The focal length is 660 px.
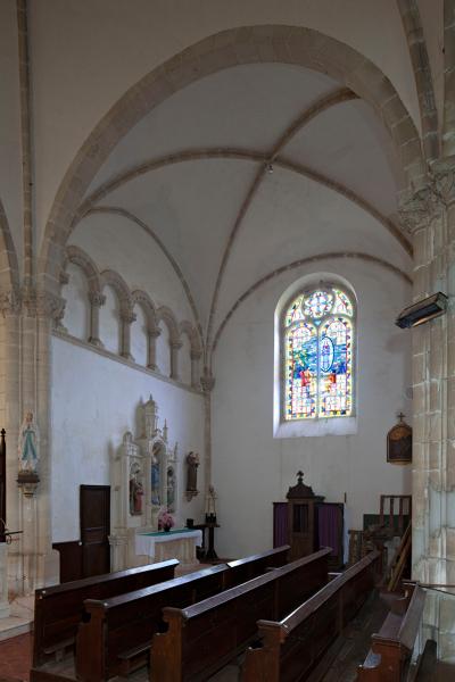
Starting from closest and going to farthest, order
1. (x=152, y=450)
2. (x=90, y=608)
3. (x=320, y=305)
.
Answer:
1. (x=90, y=608)
2. (x=152, y=450)
3. (x=320, y=305)

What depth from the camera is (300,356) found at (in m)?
18.1

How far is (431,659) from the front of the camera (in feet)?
18.9

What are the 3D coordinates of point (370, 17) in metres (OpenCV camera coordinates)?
(1.74, -3.94, 8.08)

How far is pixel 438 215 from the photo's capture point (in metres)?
6.71

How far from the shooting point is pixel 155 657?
5.11 metres

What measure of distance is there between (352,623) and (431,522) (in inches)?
74.7

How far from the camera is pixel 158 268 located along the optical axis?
54.7 feet

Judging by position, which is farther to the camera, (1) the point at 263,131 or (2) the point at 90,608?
(1) the point at 263,131

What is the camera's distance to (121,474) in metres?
14.0

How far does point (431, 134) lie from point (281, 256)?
1080 cm

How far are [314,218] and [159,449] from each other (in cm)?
672

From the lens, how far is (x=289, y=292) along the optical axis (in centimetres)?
1841

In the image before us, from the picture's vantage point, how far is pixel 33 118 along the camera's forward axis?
10930 millimetres

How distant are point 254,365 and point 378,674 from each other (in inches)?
568

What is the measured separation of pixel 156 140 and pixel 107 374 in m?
4.90

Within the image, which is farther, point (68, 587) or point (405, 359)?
point (405, 359)

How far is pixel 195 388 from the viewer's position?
18.2 meters

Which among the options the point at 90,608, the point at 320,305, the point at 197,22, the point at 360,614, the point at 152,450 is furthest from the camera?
the point at 320,305

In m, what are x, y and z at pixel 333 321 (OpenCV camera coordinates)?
(2.84, -0.53, 17.73)

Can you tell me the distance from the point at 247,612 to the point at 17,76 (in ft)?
28.8

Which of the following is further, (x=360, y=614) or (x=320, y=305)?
(x=320, y=305)

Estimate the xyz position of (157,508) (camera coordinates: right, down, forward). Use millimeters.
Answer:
(-1609, 3860, 15266)
